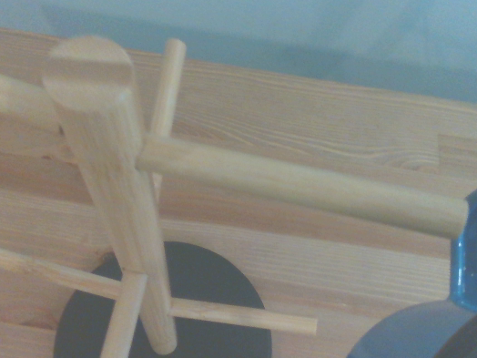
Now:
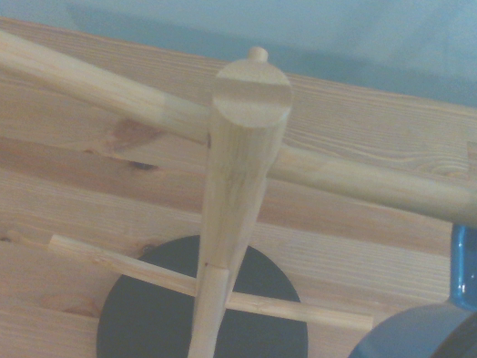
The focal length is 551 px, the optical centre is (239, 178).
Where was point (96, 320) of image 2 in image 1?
[53, 332]
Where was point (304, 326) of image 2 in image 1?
[266, 333]
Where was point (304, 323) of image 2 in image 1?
[268, 328]
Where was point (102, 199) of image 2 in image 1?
[61, 207]
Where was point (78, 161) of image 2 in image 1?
[37, 168]
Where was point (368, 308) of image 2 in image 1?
[334, 310]
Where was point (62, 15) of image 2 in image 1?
[37, 17]
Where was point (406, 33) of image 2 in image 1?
[384, 23]
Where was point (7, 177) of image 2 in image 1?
out of view
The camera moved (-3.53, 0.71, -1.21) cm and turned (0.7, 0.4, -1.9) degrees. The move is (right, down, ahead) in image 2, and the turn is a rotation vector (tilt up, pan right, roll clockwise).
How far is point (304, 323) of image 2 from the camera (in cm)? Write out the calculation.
Same point in image 1: (268, 328)
Lens distortion: small
Without the rotation = (268, 328) rotated by (-0.7, -0.4, 1.9) degrees = (259, 336)
Shift in x = 259 - 304 = -45 px
Pixels from centre = 259 - 239 = 20 px
Depth = (focal length * move right - pixels from centre * move ahead) / shift = (551 * (-3.53) - 20 * (-1.21)) / (-45) = (-1945.03 - (-24.2)) / (-45) = -1920.83 / (-45) = 42.7 cm
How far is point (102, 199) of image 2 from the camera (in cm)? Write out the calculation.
Same point in image 1: (61, 207)
Lens distortion: small
Without the rotation = (61, 207) rotated by (-0.7, -0.4, 1.9) degrees = (56, 208)
Shift in x = 56 - 102 = -46 px
Pixels from centre = 56 - 239 = -183 px
Depth = (focal length * move right - pixels from centre * move ahead) / shift = (551 * (-3.53) - (-183) * (-1.21)) / (-46) = (-1945.03 - 221.43) / (-46) = -2166.46 / (-46) = 47.1 cm
